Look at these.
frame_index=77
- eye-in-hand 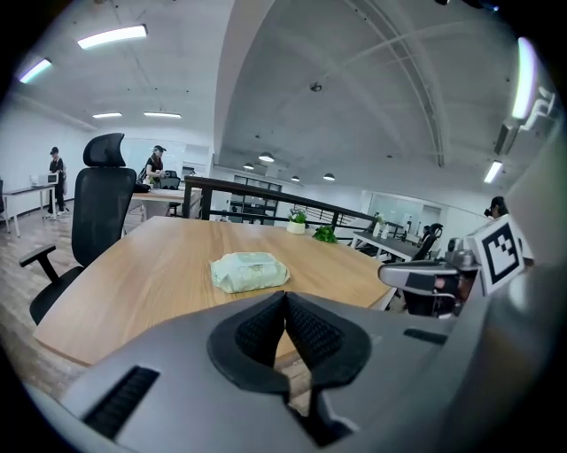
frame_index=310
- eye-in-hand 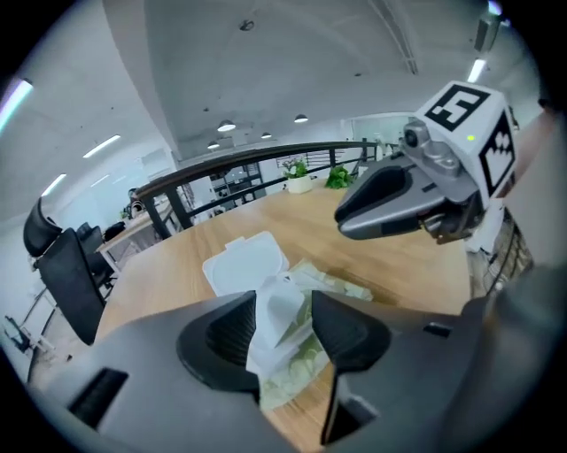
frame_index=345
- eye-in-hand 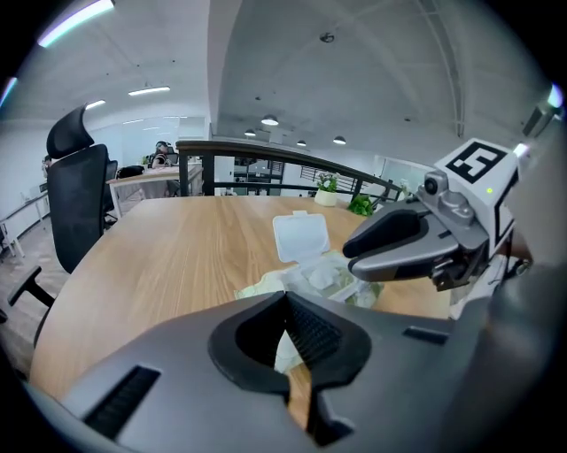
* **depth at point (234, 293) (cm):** 18
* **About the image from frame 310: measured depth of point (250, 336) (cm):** 8
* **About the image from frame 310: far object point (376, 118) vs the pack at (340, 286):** point (376, 118)
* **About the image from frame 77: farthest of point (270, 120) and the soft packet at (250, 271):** point (270, 120)
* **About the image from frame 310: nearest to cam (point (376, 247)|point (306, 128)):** point (376, 247)
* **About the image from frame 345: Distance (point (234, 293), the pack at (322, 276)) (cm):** 13
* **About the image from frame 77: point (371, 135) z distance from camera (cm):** 311
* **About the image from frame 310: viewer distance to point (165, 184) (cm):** 53
